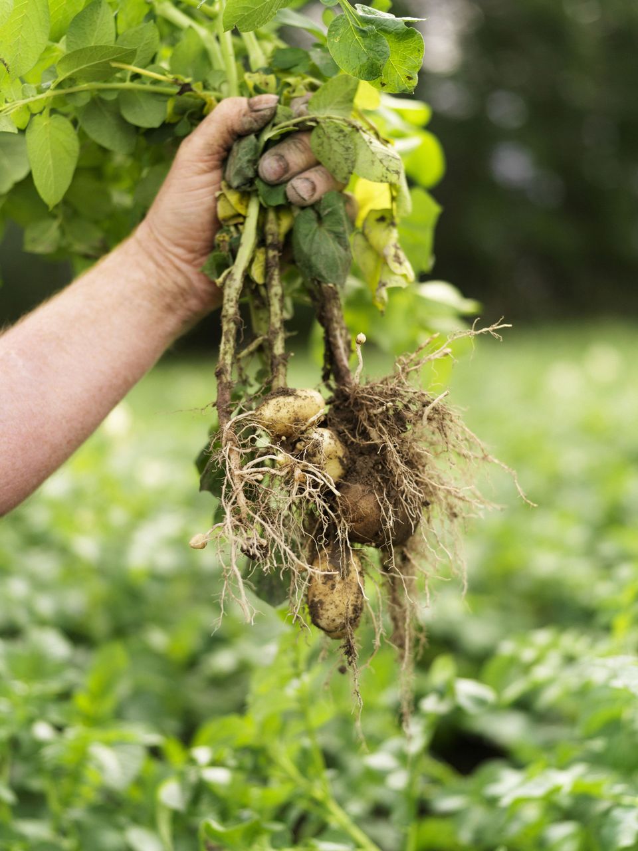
the small potato at (336, 595) distance from viewpoint: 88.9 cm
estimated 3D distance, the green leaf at (52, 155) to the plant stalk at (234, 314): 18.9 cm
sensor-to-plant stalk at (234, 314) distance: 89.4 cm
the surface at (306, 427)–the surface at (6, 451) distance: 22.8 cm
the green leaf at (52, 155) distance to camera: 92.7 cm
the small potato at (336, 595) to the surface at (339, 256) straight line: 25.1 cm
the surface at (6, 451) camera range: 91.9 cm
